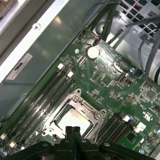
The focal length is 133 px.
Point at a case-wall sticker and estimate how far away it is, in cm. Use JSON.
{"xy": [22, 66], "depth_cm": 12.4}
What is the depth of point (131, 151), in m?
0.10
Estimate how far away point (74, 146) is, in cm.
11.4
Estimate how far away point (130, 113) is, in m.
0.23
